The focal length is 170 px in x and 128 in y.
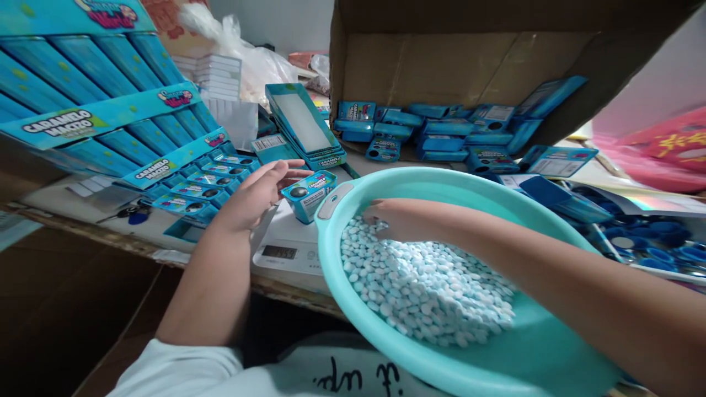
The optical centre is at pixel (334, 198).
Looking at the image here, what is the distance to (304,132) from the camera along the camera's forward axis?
16.71 inches

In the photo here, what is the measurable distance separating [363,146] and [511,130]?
34.2 centimetres

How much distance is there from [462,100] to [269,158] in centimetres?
54.4

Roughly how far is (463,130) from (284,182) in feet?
1.375

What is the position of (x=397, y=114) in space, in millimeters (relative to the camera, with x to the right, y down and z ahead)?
(157, -275, 426)

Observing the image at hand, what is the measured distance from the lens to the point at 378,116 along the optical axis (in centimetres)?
49.2

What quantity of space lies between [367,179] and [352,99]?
0.434m

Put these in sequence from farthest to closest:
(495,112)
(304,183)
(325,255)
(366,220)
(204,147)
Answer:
1. (495,112)
2. (204,147)
3. (366,220)
4. (304,183)
5. (325,255)

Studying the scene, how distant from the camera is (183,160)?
0.313m

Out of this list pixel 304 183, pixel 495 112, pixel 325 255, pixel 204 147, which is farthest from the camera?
pixel 495 112

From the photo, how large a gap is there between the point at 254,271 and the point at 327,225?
0.182 metres

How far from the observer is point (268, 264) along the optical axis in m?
0.266

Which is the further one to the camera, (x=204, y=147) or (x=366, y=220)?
(x=204, y=147)

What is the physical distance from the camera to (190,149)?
1.041ft

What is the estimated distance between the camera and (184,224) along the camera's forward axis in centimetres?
30.9

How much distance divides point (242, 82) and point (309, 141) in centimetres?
35.6

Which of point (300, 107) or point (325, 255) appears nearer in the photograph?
point (325, 255)

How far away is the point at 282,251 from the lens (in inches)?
11.07

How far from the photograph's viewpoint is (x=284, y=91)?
1.307ft

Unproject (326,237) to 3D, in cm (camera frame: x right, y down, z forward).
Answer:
(-0.8, 6.2, 20.6)

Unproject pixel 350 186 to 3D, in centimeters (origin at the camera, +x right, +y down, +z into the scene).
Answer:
(2.4, -2.3, 25.4)

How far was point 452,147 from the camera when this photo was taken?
40.1 centimetres

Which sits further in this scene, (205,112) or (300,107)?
(300,107)
